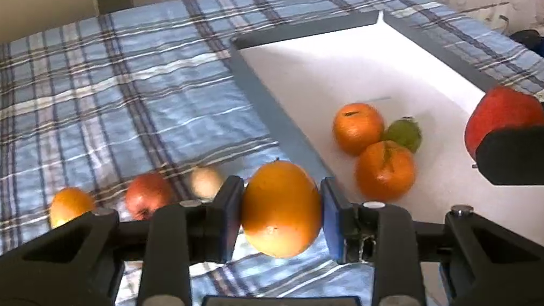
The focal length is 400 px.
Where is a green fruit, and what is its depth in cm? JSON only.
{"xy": [404, 133], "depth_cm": 27.1}
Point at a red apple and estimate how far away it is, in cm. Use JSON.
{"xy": [147, 195], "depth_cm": 23.0}
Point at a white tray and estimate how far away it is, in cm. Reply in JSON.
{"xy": [391, 62], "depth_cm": 39.4}
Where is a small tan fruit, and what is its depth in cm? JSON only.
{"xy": [206, 181], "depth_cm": 24.9}
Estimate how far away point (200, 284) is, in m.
0.206
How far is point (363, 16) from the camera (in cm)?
40.7
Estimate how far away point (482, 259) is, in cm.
7.0
